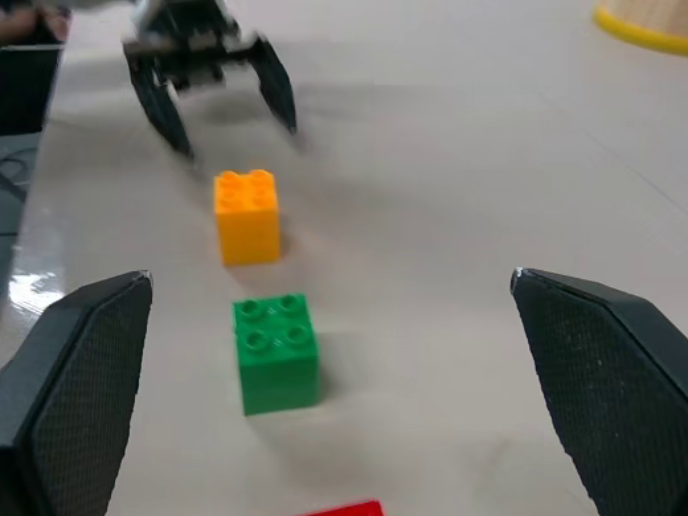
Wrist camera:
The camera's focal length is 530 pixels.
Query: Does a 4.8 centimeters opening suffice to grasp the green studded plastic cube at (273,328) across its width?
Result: Yes.
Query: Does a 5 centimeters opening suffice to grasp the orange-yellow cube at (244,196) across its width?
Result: Yes.
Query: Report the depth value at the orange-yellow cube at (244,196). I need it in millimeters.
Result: Approximately 261 millimeters.
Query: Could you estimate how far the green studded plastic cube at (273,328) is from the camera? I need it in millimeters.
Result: Approximately 201 millimeters.
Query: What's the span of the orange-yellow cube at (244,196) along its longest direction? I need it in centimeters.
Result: Approximately 4.6 centimeters.
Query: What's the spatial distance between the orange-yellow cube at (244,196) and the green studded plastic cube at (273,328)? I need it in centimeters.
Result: Approximately 8.3 centimeters.
